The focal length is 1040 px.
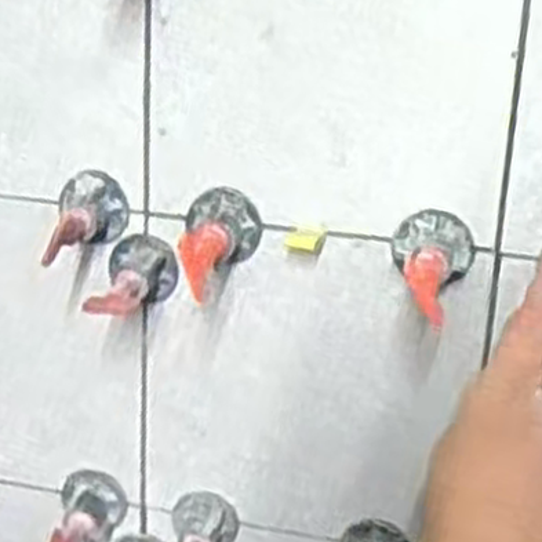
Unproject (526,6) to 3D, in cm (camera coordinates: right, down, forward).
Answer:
(9.7, -10.1, 39.4)

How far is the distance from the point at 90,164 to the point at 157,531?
185mm

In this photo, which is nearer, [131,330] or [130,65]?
[130,65]

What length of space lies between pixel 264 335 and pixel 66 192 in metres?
0.11

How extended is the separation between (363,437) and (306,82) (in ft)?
0.54

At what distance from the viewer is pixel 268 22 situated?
41.7 cm

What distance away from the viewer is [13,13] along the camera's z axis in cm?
43.5

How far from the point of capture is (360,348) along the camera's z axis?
1.508 ft

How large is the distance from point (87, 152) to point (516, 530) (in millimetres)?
239

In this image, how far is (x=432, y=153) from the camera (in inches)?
16.72

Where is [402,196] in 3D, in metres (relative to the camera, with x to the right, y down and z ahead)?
(0.054, -0.031, 0.433)

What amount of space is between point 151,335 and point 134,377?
0.081 ft

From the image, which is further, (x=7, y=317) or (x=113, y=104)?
(x=7, y=317)

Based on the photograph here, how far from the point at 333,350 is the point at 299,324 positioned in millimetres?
19

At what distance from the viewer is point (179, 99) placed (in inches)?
17.09

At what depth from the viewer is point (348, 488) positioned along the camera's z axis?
0.49 m

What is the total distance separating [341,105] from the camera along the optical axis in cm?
42.4

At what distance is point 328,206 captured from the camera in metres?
0.44

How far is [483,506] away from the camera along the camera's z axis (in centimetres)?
32.7

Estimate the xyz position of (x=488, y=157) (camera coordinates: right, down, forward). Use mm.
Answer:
(87, -45, 420)
